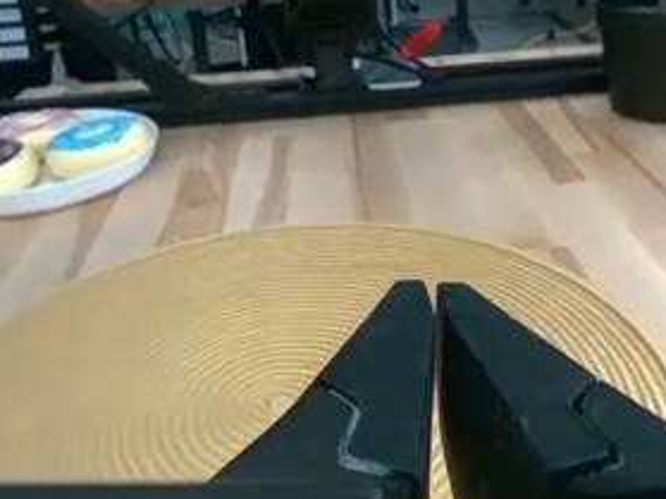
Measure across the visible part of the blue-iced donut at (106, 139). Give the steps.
Actual size ≈ 8.3 cm
Edges: (45, 160), (147, 126)
Size in pixels = √((147 - 45)² + (160 - 126)²) = 108 px
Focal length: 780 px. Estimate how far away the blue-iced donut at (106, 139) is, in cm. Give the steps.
Distance = focal length × actual size / size in pixels = 780 × 8.3 / 108 = 59.9 cm
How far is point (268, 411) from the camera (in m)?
0.348
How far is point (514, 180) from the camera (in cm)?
57.8
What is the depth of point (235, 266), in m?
0.477
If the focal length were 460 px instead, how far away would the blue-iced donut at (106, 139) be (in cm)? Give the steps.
Distance = focal length × actual size / size in pixels = 460 × 8.3 / 108 = 35.4 cm
